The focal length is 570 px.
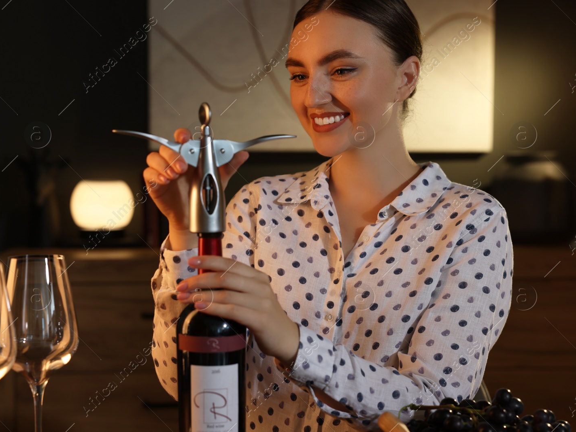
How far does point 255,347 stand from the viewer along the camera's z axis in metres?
1.25

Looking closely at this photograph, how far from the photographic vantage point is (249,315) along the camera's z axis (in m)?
0.68

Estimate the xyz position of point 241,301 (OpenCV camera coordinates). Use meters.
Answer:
(-0.06, 0.10, 0.67)

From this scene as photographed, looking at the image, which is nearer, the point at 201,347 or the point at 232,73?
the point at 201,347

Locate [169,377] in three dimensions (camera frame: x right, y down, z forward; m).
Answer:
(-0.24, 0.32, 1.13)

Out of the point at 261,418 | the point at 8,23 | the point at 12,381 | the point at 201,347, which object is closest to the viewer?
the point at 201,347

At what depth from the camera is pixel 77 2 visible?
2.48 meters

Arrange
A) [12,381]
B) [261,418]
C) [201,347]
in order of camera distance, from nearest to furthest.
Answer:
[201,347], [261,418], [12,381]

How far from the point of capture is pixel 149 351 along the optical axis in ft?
6.89

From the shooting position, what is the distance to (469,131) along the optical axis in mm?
2577

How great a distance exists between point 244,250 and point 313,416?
0.41 metres

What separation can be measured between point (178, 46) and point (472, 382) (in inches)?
77.2

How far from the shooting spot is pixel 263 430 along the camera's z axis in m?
1.28

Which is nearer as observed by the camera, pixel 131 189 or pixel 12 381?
pixel 12 381

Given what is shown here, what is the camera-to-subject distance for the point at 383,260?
1.26 metres

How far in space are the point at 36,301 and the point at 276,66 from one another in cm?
200

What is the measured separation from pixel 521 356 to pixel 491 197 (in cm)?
119

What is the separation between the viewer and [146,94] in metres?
2.53

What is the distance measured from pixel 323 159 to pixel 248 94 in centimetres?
45

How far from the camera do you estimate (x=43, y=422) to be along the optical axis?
6.96 feet

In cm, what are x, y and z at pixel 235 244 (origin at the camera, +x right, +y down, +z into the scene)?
(-12, 7, 135)

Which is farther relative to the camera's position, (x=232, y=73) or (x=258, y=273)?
(x=232, y=73)

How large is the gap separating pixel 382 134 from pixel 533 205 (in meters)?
1.45
